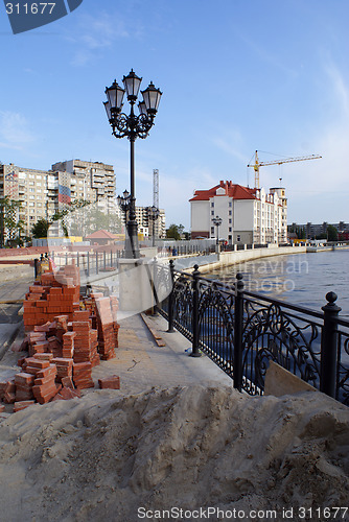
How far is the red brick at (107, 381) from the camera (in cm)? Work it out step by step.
Edges: (98, 382), (120, 382)
Real size ~ 23.9 cm
Size in pixels = 120 - 98 = 22 px
Focal length ~ 340 px
Depth = focal length * real size / size in pixels = 340 * 23.9 / 22 = 369.4 cm
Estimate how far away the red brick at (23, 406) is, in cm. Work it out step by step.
Edges: (12, 408), (34, 400)
Real size ~ 21.3 cm
Size in pixels = sqrt((34 - 12)**2 + (408 - 400)**2) = 23 px
Depth = focal length * real size / size in pixels = 340 * 21.3 / 23 = 314.9 cm
